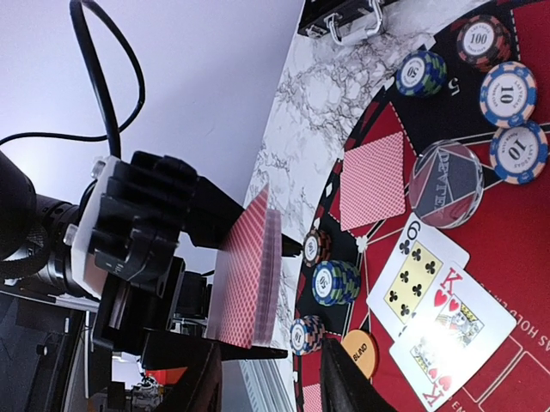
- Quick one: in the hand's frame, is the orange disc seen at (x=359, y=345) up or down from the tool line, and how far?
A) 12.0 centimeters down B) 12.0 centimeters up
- A
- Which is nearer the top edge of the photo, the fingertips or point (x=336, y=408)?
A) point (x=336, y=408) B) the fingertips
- B
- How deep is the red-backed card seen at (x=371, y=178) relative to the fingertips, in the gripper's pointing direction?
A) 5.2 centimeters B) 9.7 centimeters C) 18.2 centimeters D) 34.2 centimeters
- C
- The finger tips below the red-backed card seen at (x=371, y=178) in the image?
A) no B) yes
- B
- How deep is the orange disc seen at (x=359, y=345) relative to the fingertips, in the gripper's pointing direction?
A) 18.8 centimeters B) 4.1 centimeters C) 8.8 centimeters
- C
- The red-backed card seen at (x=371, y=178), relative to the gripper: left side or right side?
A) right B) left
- A
